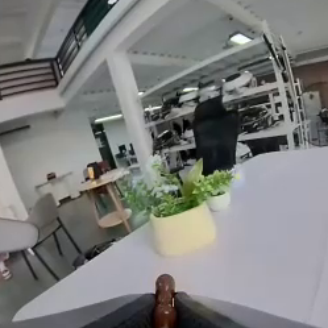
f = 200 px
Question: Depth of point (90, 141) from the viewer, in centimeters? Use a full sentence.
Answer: The z-distance from the camera to point (90, 141) is 698.0 cm.

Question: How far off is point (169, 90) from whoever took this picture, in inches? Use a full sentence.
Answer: From the lens, point (169, 90) is about 131.1 in away.

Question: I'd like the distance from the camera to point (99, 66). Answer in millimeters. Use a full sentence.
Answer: From the lens, point (99, 66) is about 3552 mm away.

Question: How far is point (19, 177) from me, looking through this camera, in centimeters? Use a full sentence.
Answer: From the lens, point (19, 177) is about 528.6 cm away.

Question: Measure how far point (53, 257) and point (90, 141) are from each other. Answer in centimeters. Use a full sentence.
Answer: The distance from point (53, 257) to point (90, 141) is 511.1 cm.

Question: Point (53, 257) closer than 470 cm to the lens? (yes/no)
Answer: Yes.

